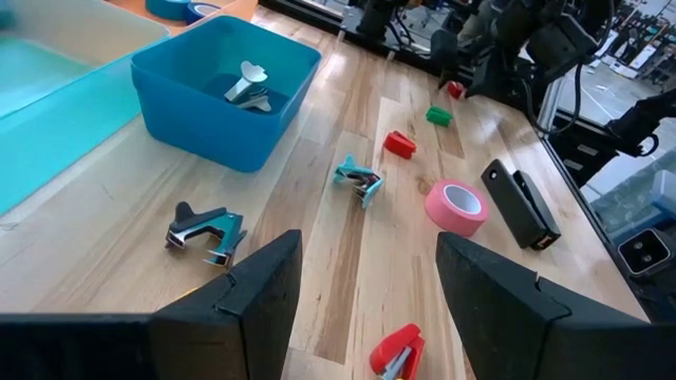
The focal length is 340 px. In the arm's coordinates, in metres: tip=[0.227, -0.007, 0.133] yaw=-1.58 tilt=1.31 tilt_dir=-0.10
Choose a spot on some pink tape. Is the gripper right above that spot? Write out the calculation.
Pink tape: at (457, 206)
Spot straight below the gripper: below the image
Offset right in the image ≈ 0.154 m
Offset up in the image ≈ 0.205 m
Image right, in the arm's axes = (cos(yaw), sin(yaw)) = (cos(-1.58), sin(-1.58)) = (-0.009, -1.000)
Image up, in the arm's axes = (-sin(yaw), cos(yaw)) = (1.000, -0.009)
Move = offset right * image right + offset up * image up = 0.154 * (-0.009, -1.000) + 0.205 * (1.000, -0.009) = (0.204, -0.156) m
Goal = tip + move = (0.227, -0.007) + (0.204, -0.156) = (0.431, -0.163) m
Length of the move = sqrt(0.204^2 + (-0.156)^2) = 0.257 m
Lined up (within 0.02 m)? 0.257 >= 0.02, so no
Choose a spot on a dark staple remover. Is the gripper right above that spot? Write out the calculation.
Dark staple remover: at (206, 229)
Spot straight below the gripper: below the image
Offset right in the image ≈ -0.071 m
Offset up in the image ≈ 0.099 m
Image right, in the arm's axes = (cos(yaw), sin(yaw)) = (cos(-1.58), sin(-1.58)) = (-0.009, -1.000)
Image up, in the arm's axes = (-sin(yaw), cos(yaw)) = (1.000, -0.009)
Move = offset right * image right + offset up * image up = -0.071 * (-0.009, -1.000) + 0.099 * (1.000, -0.009) = (0.100, 0.070) m
Goal = tip + move = (0.227, -0.007) + (0.100, 0.070) = (0.327, 0.063) m
Length of the move = sqrt(0.100^2 + 0.070^2) = 0.122 m
Lined up (within 0.02 m)? 0.122 >= 0.02, so no
